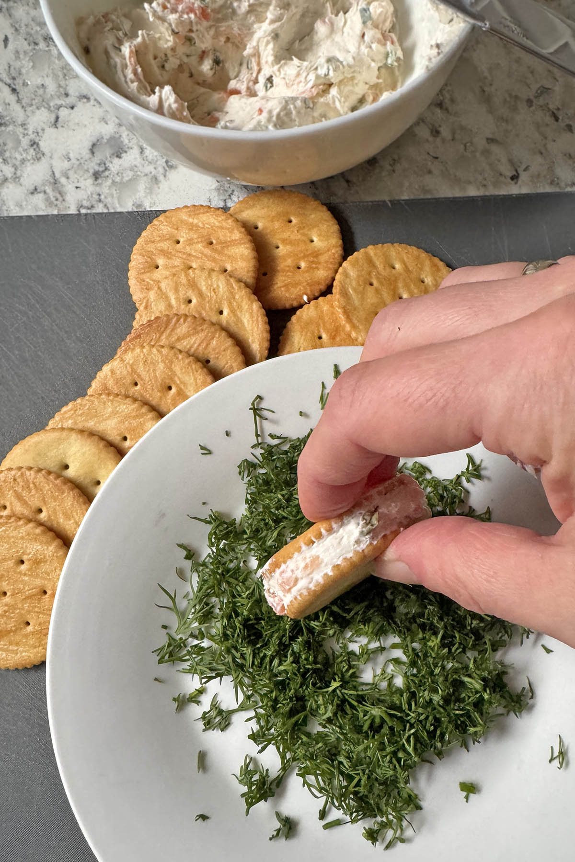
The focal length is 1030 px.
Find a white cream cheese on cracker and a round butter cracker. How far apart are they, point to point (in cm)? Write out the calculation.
White cream cheese on cracker: pixel (345, 542), depth ~ 29.3 cm
Round butter cracker: pixel (211, 307), depth ~ 35.6 cm
Offset across the image ~ 8.6 cm
Depth offset = 35.6 - 29.3 = 6.3 cm
Straight-line distance = sqrt(offset across the image**2 + depth offset**2) = sqrt(8.6**2 + 6.3**2) = 10.7 cm
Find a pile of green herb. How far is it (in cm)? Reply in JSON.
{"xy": [335, 658], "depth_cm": 31.2}
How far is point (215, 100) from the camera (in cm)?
35.1
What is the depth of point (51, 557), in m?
0.331
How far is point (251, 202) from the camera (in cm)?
37.7
